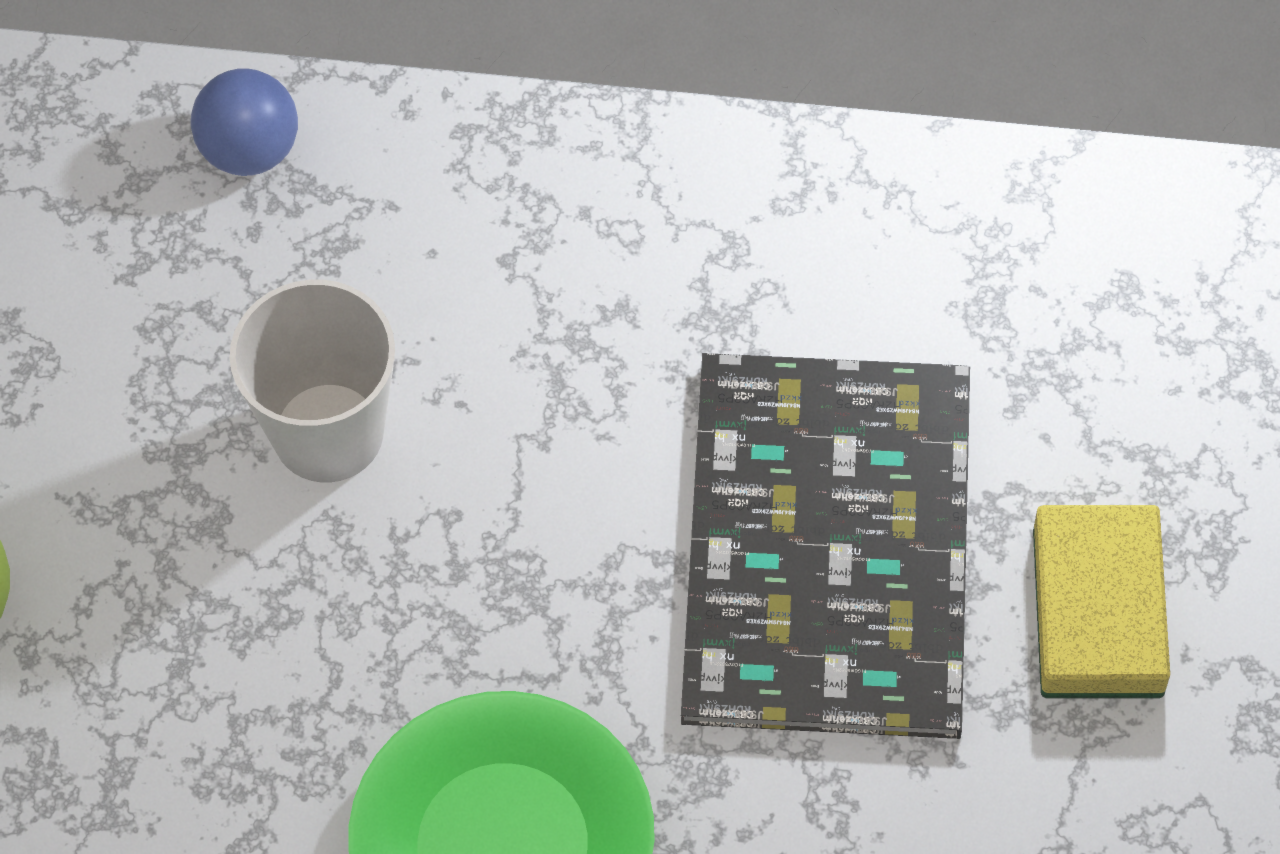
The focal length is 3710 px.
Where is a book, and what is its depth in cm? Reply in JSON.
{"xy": [828, 547], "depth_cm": 187.0}
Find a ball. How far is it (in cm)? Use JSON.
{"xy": [244, 122], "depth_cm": 194.0}
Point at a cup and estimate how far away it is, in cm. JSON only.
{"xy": [317, 375], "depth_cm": 191.7}
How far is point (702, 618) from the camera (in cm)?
185.3
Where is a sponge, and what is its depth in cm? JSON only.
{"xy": [1101, 601], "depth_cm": 183.9}
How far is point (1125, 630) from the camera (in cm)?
183.1
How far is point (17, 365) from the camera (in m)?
1.937
